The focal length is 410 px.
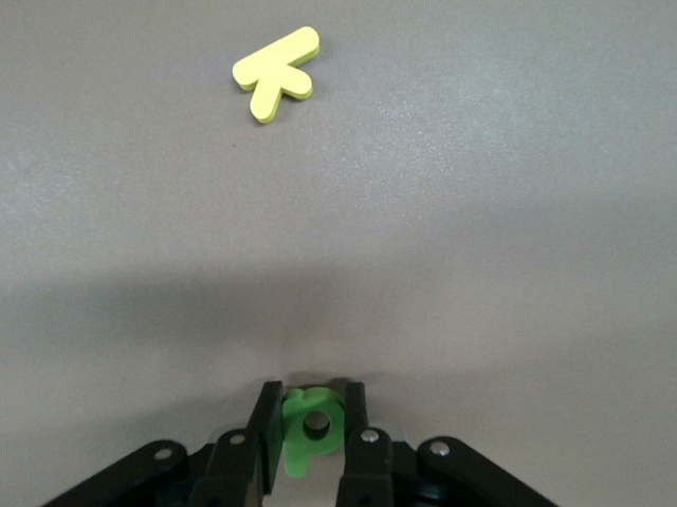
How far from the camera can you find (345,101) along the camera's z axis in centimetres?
15.5

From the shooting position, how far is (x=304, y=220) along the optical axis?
159 millimetres

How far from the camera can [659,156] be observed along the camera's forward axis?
16.2cm

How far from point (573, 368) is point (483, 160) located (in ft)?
0.308

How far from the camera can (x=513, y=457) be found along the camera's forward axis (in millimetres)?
171

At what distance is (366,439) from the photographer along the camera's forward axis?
114mm

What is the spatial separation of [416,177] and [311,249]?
0.162 ft

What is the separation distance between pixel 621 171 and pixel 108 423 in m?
0.229

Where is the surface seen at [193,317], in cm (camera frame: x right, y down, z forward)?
(-5.8, 2.4, 16.1)

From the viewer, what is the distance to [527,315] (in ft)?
0.543

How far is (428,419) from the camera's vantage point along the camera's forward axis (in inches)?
6.62

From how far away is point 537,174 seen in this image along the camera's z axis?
16.0cm

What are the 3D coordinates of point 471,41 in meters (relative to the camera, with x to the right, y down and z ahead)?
(0.050, -0.081, 0.155)

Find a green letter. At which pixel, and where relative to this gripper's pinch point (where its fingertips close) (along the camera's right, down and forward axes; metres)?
[311,426], offset (-0.001, 0.008, -0.003)

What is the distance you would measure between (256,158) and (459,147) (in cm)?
7.8
